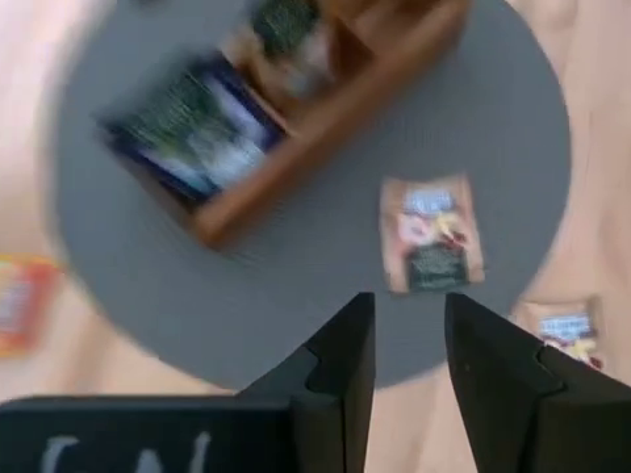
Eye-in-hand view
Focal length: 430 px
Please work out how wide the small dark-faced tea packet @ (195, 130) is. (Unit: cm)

Roughly 7.1 centimeters

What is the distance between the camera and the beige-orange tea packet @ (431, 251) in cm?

Roughly 29.1 centimeters

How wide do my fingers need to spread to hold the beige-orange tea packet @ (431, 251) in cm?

Roughly 6.6 centimeters

